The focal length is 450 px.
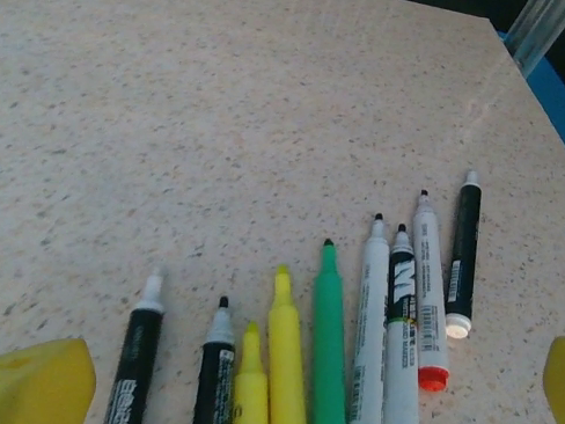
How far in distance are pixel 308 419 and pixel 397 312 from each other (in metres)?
0.070

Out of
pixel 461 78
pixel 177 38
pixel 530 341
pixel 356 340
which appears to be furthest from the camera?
pixel 461 78

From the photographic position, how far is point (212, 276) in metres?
0.239

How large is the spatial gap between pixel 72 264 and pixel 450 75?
35.3 centimetres

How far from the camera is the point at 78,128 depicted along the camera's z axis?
27.8cm

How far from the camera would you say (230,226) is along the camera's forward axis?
26.0 cm

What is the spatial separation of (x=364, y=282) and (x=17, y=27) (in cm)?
29.3

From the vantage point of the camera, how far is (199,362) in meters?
0.212

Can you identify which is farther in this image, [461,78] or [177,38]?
[461,78]

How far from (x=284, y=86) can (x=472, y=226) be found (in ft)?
0.566

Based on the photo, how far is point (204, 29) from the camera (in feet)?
1.206

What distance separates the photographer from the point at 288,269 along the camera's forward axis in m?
0.251

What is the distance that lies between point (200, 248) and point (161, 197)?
4.0cm

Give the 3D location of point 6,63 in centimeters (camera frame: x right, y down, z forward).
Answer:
(-17.8, -9.6, 29.7)

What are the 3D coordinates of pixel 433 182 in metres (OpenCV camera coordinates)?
(0.109, -0.021, 0.319)

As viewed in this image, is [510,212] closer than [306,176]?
No

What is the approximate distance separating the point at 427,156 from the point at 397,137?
0.027 metres

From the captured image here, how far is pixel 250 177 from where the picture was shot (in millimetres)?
285

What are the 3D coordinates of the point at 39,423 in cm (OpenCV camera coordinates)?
(-4.2, 3.7, 8.2)

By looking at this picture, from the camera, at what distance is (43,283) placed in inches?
8.61

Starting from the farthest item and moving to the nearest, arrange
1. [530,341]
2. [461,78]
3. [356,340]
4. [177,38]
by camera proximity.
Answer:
[461,78]
[177,38]
[530,341]
[356,340]

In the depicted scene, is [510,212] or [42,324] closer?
[42,324]

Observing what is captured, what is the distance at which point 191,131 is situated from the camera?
297 millimetres
